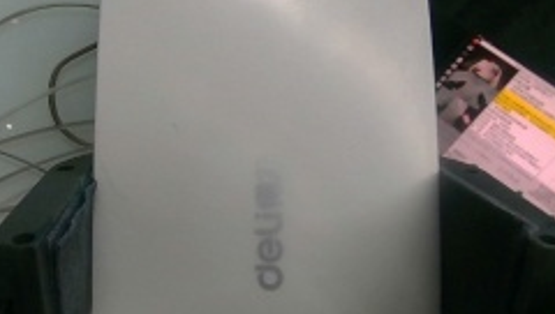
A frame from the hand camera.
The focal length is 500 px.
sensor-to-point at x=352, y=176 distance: 0.091 meters
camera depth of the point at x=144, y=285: 0.085 meters
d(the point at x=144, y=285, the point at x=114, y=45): 0.043 meters
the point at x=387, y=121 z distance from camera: 0.093 meters
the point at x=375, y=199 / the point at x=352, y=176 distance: 0.006 meters
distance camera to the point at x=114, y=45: 0.089 meters
